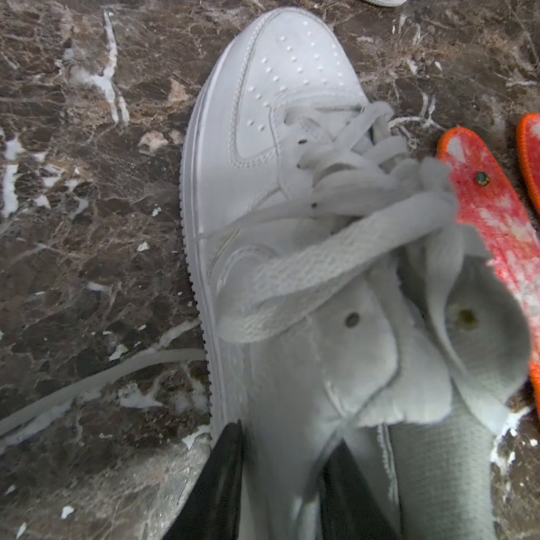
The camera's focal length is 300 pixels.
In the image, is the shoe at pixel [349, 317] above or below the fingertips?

above

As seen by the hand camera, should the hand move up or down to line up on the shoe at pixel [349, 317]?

up

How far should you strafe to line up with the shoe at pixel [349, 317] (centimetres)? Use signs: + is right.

+2

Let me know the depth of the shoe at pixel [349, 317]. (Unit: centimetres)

7

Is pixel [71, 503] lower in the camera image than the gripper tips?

yes

